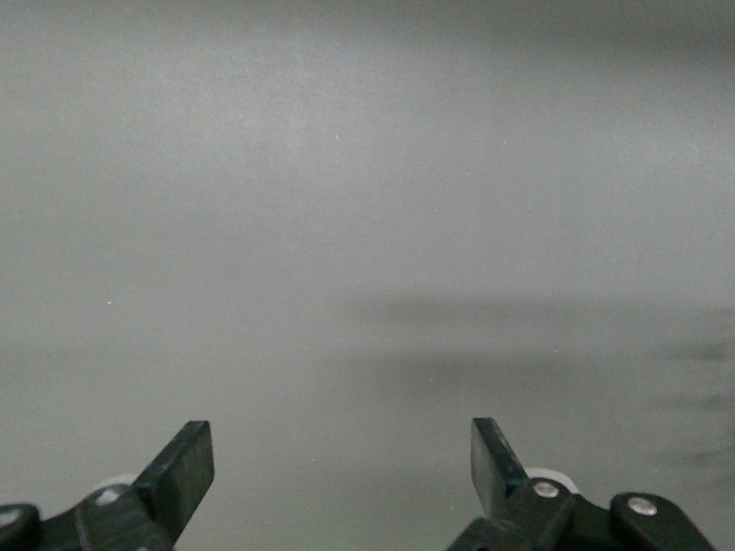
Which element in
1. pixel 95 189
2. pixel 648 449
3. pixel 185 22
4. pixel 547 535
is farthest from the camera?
pixel 648 449

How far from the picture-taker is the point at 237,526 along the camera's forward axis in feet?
1.924

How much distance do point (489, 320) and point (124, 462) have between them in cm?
49.7

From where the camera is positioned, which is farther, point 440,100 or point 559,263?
point 559,263

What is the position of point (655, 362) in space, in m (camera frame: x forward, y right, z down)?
(0.545, 0.351, 0.101)

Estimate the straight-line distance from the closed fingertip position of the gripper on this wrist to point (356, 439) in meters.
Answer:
0.422

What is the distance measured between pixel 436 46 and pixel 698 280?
0.410m

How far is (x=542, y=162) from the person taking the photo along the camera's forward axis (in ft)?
1.634

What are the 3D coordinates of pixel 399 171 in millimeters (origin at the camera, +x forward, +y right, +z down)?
(499, 31, -122)

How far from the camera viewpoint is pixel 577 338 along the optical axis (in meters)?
0.538

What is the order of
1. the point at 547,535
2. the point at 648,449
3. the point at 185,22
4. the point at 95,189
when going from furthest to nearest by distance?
the point at 648,449, the point at 95,189, the point at 185,22, the point at 547,535

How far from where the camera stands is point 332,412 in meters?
0.556

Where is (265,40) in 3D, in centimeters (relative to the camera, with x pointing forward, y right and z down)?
(47.3, -11.3, -25.7)

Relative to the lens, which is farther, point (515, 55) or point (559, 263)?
point (559, 263)

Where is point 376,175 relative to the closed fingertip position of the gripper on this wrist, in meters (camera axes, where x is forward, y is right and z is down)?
(0.336, 0.016, -0.181)

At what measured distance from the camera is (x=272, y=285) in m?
0.524

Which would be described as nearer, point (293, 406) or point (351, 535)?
point (293, 406)

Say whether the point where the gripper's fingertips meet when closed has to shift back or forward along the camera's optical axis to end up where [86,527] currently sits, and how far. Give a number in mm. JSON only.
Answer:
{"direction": "back", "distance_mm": 69}

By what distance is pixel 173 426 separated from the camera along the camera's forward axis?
0.559 meters

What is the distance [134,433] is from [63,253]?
0.238m

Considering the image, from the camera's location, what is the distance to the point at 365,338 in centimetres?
53.7

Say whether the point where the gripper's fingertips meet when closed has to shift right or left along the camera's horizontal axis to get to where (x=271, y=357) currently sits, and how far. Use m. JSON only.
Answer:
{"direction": "left", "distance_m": 0.111}

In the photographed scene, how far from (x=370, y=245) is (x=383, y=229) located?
24mm

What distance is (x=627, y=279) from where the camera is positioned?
0.525m

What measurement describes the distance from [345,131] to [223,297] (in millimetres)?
239

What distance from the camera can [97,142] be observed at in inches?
19.37

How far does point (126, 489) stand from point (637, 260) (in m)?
0.561
